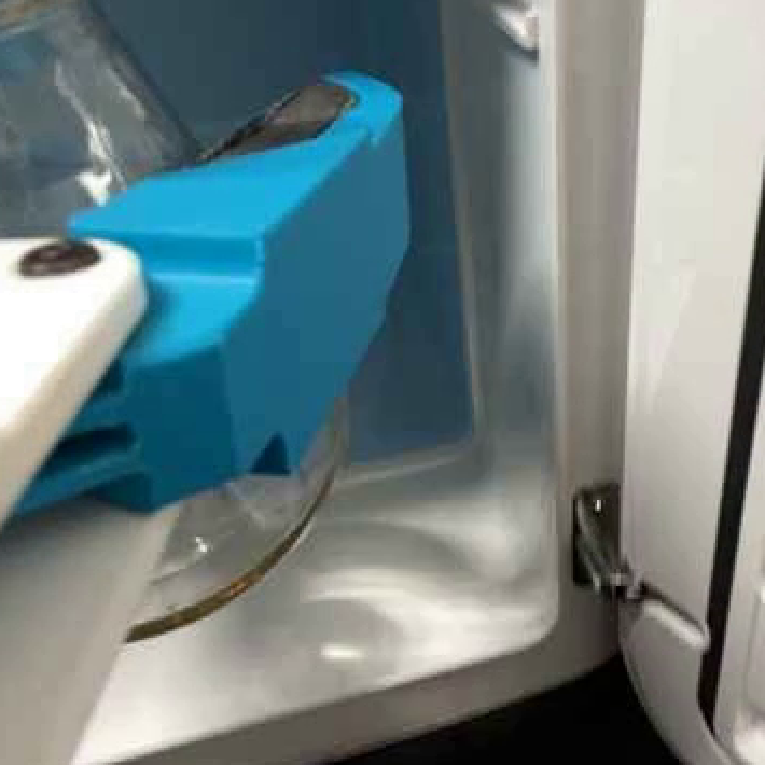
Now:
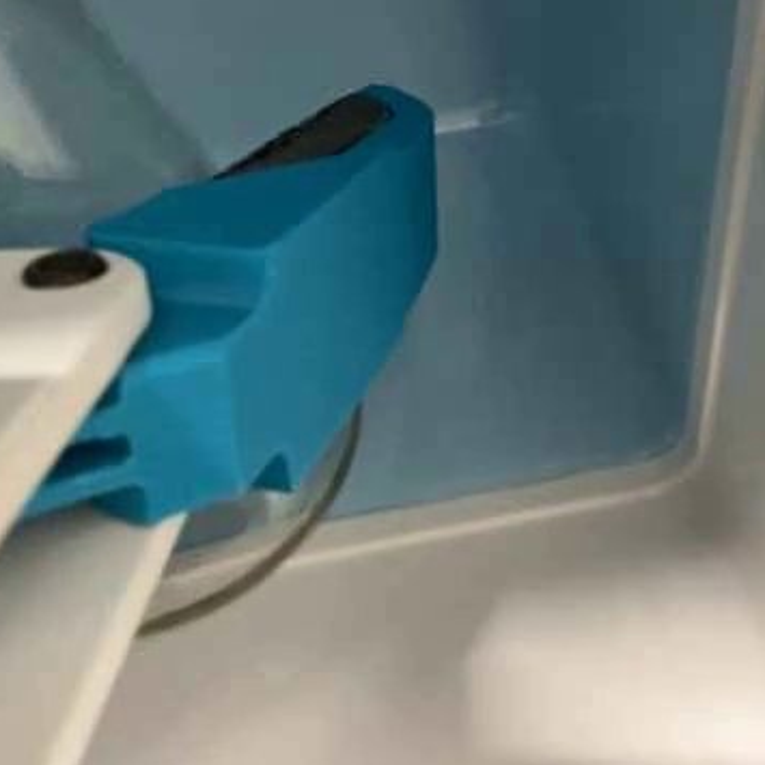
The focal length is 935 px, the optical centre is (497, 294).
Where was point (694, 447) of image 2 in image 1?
[474, 431]
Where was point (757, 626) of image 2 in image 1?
[499, 517]
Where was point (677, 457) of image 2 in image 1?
[465, 440]
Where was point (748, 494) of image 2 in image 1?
[493, 443]
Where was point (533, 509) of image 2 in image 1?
[378, 473]
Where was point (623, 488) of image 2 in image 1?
[434, 460]
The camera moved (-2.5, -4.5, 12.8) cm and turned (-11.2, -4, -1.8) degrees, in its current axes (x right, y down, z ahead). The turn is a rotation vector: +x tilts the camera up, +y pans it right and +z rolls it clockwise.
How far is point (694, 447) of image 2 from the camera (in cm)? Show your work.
Same point in image 1: (474, 431)
Lens distortion: small
Without the rotation = (474, 431) rotated by (11.2, 4, 1.8) degrees = (538, 247)
Shift in y = 247 - 447 = -200 px
Pixels from centre = 247 - 294 = -47 px
Depth = (focal length * move down - pixels from centre * move ahead) / shift = (935 * (-4.5) - (-47) * 12.8) / (-200) = (-4207.5 - (-601.6)) / (-200) = -3605.9 / (-200) = 18.0 cm
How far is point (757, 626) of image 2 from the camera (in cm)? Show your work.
Same point in image 1: (499, 517)
Lens distortion: small
Without the rotation = (499, 517) rotated by (11.2, 4, 1.8) degrees = (560, 331)
Shift in y = 331 - 626 = -295 px
Pixels from centre = 331 - 294 = 37 px
Depth = (focal length * move down - pixels from centre * move ahead) / shift = (935 * (-4.5) - 37 * 12.8) / (-295) = (-4207.5 - 473.6) / (-295) = -4681.1 / (-295) = 15.9 cm
